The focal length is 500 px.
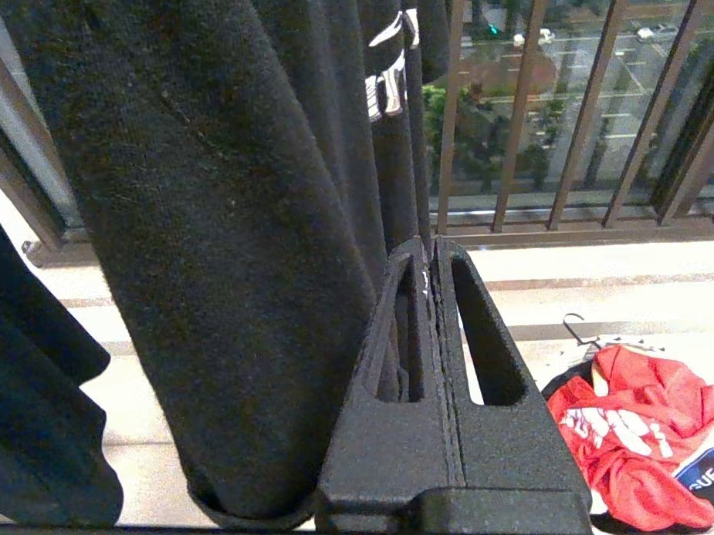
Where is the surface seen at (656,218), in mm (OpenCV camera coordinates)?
(677, -112, 1104)

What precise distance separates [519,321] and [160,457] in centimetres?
89.7

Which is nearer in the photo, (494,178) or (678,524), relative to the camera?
(678,524)

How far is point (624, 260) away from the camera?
1.103 m

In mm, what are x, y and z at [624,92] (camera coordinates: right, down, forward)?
(497, -326, 910)

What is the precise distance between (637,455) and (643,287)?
1.846 feet

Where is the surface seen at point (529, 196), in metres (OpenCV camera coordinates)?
(0.382, -0.157, 1.096)

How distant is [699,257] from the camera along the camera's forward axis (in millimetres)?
1094

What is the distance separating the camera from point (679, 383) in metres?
0.789

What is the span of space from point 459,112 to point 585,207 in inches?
15.85

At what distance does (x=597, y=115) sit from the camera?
0.947m

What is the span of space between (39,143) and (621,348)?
121.1 cm

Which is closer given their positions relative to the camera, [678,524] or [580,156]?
[678,524]

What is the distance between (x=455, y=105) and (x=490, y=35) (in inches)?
5.25

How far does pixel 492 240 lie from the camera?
1121 millimetres

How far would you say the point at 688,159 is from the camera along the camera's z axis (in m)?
0.990

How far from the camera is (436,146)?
991mm

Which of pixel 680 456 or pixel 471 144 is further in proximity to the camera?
pixel 471 144

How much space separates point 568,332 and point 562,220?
1.015 ft

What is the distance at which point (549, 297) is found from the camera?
1.180m

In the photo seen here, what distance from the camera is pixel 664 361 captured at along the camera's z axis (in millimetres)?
834
